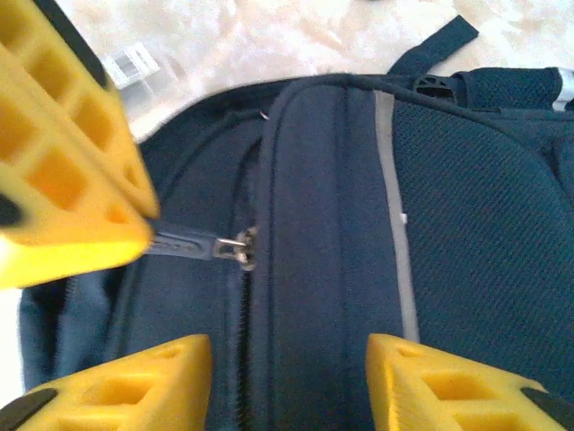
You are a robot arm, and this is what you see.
What's the z-distance of the spot at pixel (x=15, y=42) from the camera, in centimetres?
~6.8 cm
The spot at pixel (x=285, y=44) closer than the spot at pixel (x=417, y=141)? Return a boolean.
false
Report the depth value at the spot at pixel (x=176, y=45). I need it in centimetres.
~26.5 cm
What's the spatial distance between the spot at pixel (x=176, y=45) and the spot at pixel (x=417, y=141), in centimetres?
~20.8 cm
What depth would a depth sensor at the camera report for the spot at pixel (x=35, y=101), in centimetres?
~6.4 cm
Distance to the spot at pixel (x=131, y=23) exceeds distance to the spot at pixel (x=498, y=88) by how much, in centimetres?
~5.2 cm
From the spot at pixel (x=35, y=101), how far is the spot at pixel (x=498, y=88), in centimetres?
~23.8 cm
